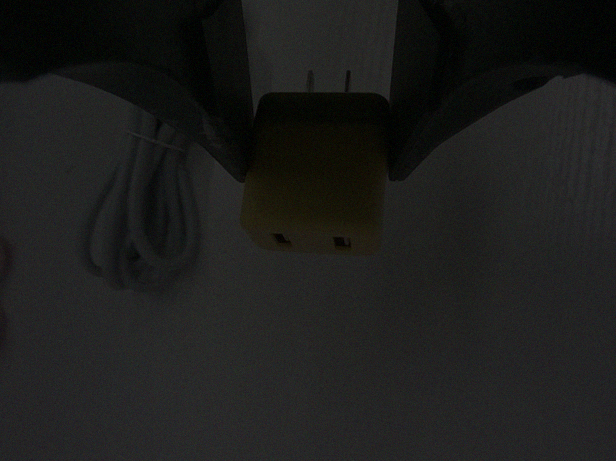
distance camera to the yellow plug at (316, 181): 121 mm
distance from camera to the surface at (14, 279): 311 mm
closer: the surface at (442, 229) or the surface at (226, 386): the surface at (442, 229)
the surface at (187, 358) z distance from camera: 252 mm
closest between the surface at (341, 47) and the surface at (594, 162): the surface at (594, 162)
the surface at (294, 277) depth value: 226 mm
